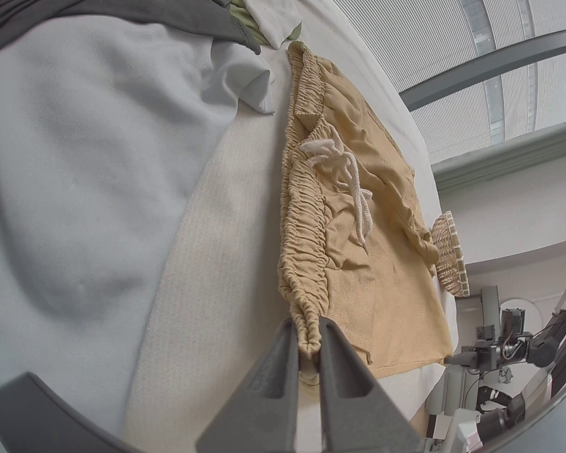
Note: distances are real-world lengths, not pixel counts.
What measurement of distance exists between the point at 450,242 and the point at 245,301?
22.14 inches

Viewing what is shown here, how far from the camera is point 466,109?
966 millimetres

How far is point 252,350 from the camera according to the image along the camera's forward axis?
0.109m

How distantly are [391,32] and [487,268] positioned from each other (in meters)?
2.404

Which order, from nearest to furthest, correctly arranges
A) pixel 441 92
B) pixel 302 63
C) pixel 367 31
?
pixel 302 63 < pixel 367 31 < pixel 441 92

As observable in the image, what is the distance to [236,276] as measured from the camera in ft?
0.386

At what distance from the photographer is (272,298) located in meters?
0.130

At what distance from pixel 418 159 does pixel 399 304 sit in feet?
2.271

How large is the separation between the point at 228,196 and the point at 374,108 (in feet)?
1.384

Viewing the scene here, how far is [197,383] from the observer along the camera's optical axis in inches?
3.32

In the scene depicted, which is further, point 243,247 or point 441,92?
point 441,92

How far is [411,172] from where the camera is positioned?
0.463 metres

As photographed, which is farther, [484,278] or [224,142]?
[484,278]

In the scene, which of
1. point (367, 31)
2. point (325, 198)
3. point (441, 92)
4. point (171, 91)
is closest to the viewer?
point (171, 91)

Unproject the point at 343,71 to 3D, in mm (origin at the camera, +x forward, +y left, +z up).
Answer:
(308, -108, 289)

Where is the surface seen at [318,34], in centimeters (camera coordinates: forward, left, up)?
(28.2, -5.9, 35.8)

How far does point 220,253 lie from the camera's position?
115 mm

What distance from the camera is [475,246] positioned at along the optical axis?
1.422 m

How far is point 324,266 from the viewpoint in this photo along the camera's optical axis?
118 mm

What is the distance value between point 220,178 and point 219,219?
0.027 metres

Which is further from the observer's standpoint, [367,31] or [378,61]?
[378,61]

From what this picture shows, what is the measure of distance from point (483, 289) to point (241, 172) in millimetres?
2611

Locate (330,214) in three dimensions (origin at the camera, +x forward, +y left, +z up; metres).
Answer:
(0.137, -0.032, 0.008)
